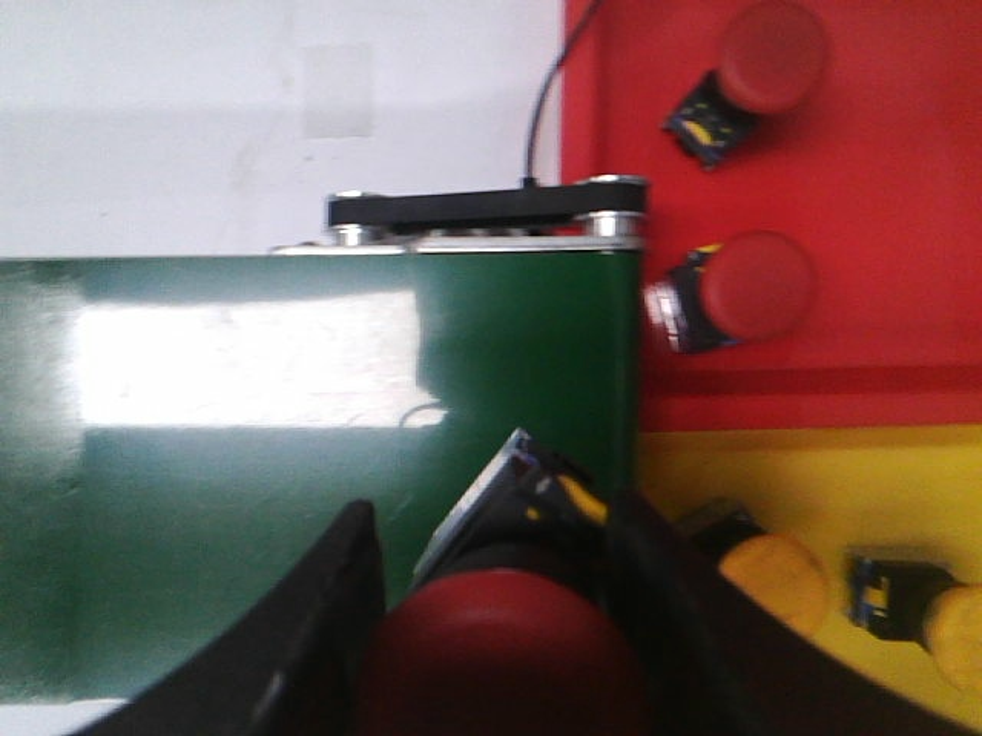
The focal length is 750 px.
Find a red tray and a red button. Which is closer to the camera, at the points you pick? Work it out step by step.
Red tray: pixel (867, 175), depth ≈ 33.2 cm
Red button: pixel (772, 49), depth ≈ 25.6 cm
Comparison: 25.6 < 33.2
Closer to the camera: red button
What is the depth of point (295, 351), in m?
0.257
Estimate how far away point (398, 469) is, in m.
0.257
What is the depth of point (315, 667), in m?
0.074
